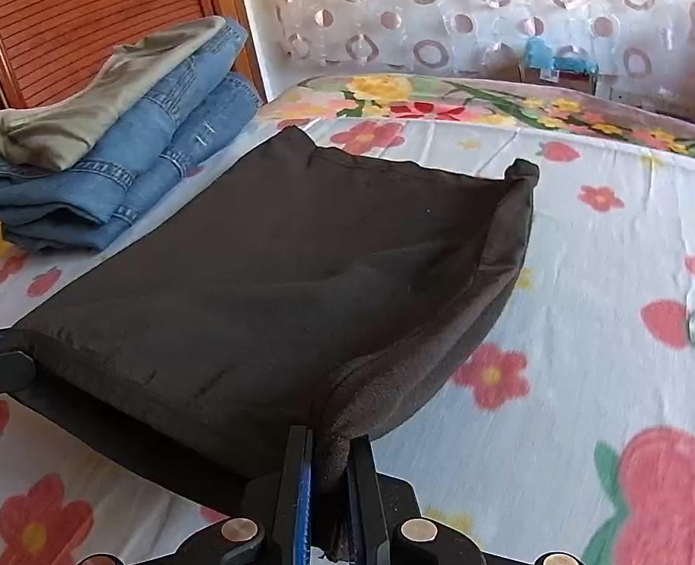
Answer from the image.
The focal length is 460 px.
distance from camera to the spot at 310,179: 319 mm
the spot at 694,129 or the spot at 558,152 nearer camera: the spot at 558,152
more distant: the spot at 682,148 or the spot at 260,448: the spot at 682,148
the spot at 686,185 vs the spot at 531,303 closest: the spot at 531,303
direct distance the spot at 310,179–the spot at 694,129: 1434 mm
